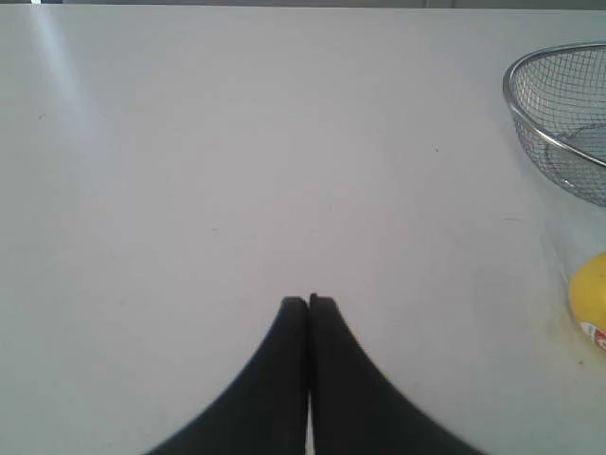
Input: how much farther is the spot at pixel <108, 90> compared to the lemon at pixel <592, 297>
Round it. Don't use digits.
Output: Twenty-four centimetres.
Input: Distance from camera to the spot at pixel <557, 177> minus distance to the spot at pixel <192, 318>: what is it? Round it. Don't use digits.
Output: Ten centimetres.
Input: Estimate depth: the spot at pixel <148, 128>. Round it. Don't use digits.
Output: Forty-three centimetres.
